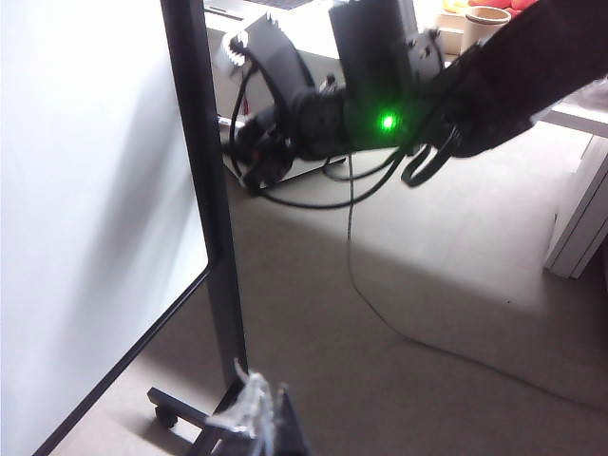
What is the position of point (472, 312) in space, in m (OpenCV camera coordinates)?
(0.491, 0.254, 1.325)

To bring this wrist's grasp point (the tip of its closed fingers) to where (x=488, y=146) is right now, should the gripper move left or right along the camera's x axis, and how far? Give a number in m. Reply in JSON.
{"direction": "right", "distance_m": 0.123}

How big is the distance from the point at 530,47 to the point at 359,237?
1.325m

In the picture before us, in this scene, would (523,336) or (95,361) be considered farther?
(523,336)

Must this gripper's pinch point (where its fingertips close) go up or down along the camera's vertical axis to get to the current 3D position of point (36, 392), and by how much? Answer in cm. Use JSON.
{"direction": "down", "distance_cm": 9.2}

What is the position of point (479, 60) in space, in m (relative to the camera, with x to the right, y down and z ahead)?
(0.098, -0.099, 0.255)

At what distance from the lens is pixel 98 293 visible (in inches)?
14.65

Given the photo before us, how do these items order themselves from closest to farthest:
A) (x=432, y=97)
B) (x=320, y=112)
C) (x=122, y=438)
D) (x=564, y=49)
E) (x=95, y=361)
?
(x=564, y=49), (x=432, y=97), (x=320, y=112), (x=95, y=361), (x=122, y=438)

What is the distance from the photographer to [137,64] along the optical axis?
0.335 meters

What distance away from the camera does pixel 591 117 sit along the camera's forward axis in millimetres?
690

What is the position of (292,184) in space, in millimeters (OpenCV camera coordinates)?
(-83, -183, 1779)

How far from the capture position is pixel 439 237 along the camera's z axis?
1.569 m

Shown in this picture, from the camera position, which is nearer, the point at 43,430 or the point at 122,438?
the point at 43,430

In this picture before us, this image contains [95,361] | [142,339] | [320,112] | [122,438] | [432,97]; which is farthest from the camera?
[122,438]

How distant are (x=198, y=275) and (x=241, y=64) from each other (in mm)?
260

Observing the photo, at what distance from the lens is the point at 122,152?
34.8 centimetres

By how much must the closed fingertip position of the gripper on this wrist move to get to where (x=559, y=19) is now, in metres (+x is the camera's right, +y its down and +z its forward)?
(0.135, -0.145, 0.125)

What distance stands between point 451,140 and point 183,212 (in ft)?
0.929

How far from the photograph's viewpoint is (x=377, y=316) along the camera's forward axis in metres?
1.298

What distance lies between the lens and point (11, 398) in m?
0.321

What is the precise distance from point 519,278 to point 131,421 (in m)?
1.224

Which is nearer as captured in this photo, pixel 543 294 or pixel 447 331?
pixel 447 331

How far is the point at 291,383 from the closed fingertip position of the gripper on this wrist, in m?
1.101

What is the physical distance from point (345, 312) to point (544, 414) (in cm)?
57.4

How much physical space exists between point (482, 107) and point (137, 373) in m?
1.152

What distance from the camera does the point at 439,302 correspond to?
1.347m

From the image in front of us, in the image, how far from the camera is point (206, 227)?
49.6 cm
